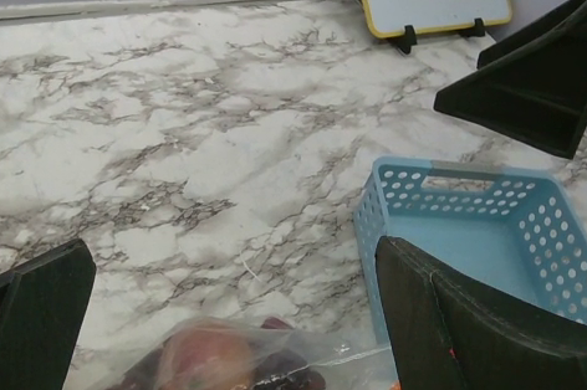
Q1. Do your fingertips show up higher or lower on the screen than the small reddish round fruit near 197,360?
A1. higher

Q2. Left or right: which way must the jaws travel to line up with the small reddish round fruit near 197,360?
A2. left

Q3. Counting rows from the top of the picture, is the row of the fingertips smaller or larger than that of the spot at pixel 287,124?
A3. larger

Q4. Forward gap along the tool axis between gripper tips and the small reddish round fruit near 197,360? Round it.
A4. 2 cm

